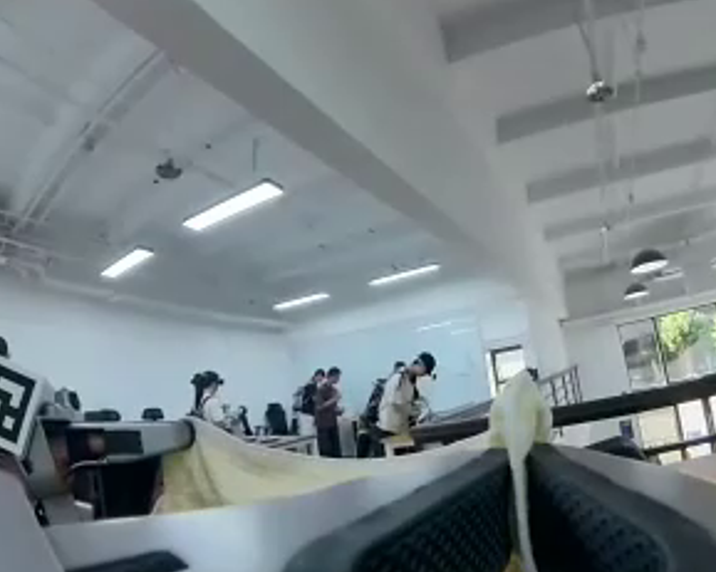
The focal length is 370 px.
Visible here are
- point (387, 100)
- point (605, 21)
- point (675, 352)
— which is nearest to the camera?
point (387, 100)

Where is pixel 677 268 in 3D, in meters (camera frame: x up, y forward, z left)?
(0.280, 5.398, -6.053)

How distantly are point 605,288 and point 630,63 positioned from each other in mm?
5184

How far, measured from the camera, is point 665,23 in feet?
6.65

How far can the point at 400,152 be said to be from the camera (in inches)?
73.15

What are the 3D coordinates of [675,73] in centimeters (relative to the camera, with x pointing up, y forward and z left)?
(230.7, 253.6, -306.3)

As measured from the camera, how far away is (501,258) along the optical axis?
3.27 m

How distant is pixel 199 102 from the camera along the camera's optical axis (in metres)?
3.42

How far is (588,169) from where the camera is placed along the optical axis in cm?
447.5

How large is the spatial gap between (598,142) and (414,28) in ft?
8.93

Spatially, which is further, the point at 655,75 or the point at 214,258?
the point at 214,258

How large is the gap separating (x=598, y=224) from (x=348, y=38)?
19.134 feet

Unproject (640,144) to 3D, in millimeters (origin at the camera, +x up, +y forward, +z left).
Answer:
(1950, 3756, -3596)

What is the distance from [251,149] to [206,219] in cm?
99.6

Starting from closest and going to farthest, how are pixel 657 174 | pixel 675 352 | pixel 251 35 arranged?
pixel 251 35 → pixel 657 174 → pixel 675 352

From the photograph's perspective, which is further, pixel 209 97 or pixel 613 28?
pixel 209 97

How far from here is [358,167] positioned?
5.697 feet

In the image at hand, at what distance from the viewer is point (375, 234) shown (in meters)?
6.65

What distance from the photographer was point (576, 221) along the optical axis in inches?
225.95

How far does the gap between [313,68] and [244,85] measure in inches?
10.90

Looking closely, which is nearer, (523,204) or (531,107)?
(531,107)

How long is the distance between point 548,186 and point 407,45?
3.65m

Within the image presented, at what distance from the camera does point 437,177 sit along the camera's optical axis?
2.25 meters
